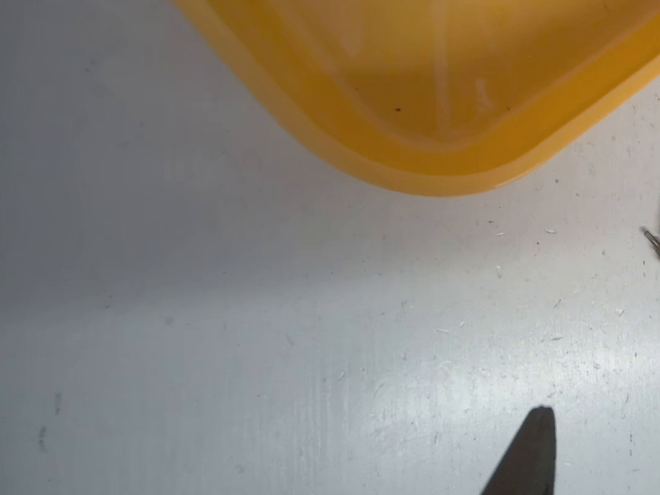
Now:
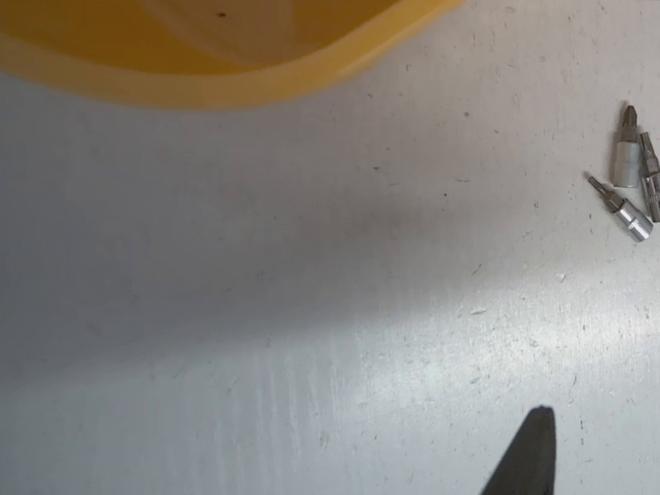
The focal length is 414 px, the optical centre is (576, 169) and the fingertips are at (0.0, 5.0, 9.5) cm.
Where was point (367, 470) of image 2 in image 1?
[466, 466]
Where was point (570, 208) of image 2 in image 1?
[629, 256]
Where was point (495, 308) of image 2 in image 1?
[569, 335]
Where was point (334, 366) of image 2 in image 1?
[449, 377]
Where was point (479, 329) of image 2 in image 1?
[557, 352]
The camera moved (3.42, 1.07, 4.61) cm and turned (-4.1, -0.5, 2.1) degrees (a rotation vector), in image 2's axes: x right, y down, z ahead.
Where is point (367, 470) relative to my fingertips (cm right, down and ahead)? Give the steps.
Match in image 1: (466, 466)
Lens distortion: small
Without the rotation = (466, 466) rotated by (4.1, 0.5, -2.1) degrees = (485, 426)
Shift in x = 485 − 367 = 118 px
Pixels from centre = 485 − 576 = -91 px
Depth = (focal length × move right − pixels from centre × move ahead) / shift = (414 × 3.42 − (-91) × 4.61) / 118 = (1415.88 − (-419.51)) / 118 = 1835.39 / 118 = 15.6 cm
Right of the camera ≈ -8.0 cm
Down from the camera ≈ 10.6 cm
From the fingertips = (right, down, depth) − fingertips = (-8.0, 10.6, 15.6) − (0.0, 5.0, 9.5) = (-8.0, 5.6, 6.1) cm
Would the fingertips close on that exact spot? no
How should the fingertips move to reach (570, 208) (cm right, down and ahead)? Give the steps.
Match in image 1: (629, 256)
Lens distortion: small
Without the rotation = (629, 256) rotated by (4.1, 0.5, -2.1) degrees = (635, 224)
Shift in x = 635 − 570 = 65 px
Pixels from centre = 635 − 576 = 59 px
Depth = (focal length × move right − pixels from centre × move ahead) / shift = (414 × 3.42 − 59 × 4.61) / 65 = (1415.88 − 271.99) / 65 = 1143.89 / 65 = 17.6 cm
Right of the camera ≈ -0.2 cm
Down from the camera ≈ 1.5 cm
From the fingertips = (right, down, depth) − fingertips = (-0.2, 1.5, 17.6) − (0.0, 5.0, 9.5) = (-0.2, -3.5, 8.1) cm
Would the fingertips close on that exact spot? no
